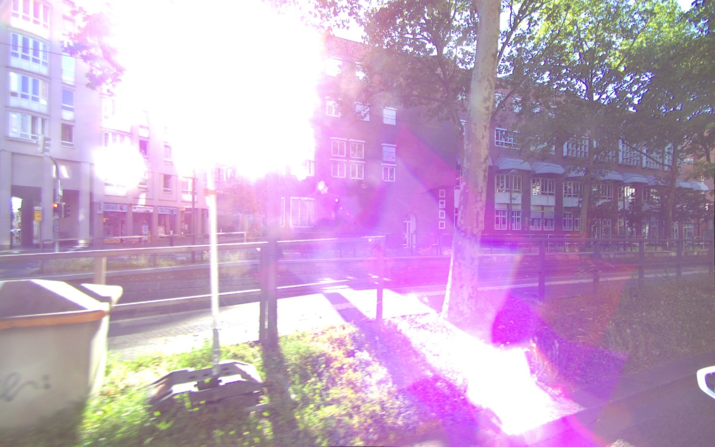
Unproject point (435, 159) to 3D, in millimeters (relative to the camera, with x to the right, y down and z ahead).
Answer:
(7143, -6127, 34908)

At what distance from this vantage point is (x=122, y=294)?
25.4 feet

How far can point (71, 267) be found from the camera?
11602 millimetres

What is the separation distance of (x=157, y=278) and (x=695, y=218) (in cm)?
6727

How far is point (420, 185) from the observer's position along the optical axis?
35.0 metres

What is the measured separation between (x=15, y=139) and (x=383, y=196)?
27.7m

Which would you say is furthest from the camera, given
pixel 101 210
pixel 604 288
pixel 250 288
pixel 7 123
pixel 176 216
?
pixel 176 216

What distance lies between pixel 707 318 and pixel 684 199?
185ft

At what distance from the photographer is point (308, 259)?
515 inches

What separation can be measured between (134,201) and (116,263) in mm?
24066

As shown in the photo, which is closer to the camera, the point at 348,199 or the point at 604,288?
the point at 604,288

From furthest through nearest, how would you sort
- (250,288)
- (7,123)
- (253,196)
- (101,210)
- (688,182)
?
(688,182) > (253,196) > (101,210) > (7,123) > (250,288)

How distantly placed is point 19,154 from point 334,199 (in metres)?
23.1

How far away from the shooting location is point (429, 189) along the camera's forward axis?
3596cm

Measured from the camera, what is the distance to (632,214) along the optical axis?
43.5m

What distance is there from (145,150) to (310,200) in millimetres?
16672

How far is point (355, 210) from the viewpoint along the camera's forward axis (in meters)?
32.3

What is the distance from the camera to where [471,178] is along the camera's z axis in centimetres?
487

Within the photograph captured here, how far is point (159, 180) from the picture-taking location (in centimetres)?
3500

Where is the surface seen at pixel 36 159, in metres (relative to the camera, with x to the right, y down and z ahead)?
(-24.05, -4.75, 27.21)

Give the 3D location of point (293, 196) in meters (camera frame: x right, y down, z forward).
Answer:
(-5.42, -2.36, 29.89)

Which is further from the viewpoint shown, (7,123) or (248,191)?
(248,191)

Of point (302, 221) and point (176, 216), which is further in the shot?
point (176, 216)
